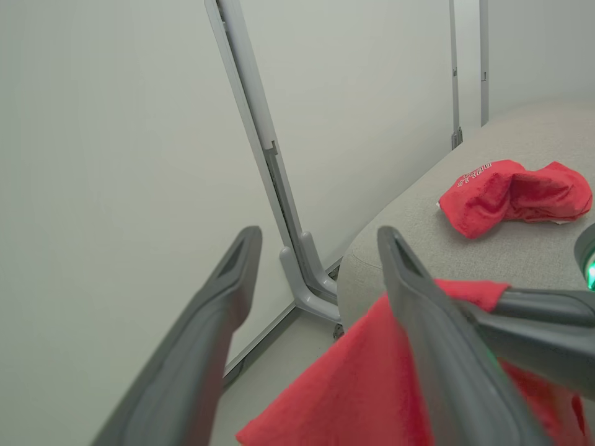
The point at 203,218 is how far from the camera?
628 mm.

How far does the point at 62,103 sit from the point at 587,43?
1555 mm.

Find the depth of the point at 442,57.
1222 mm.

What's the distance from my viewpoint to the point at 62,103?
450 mm.

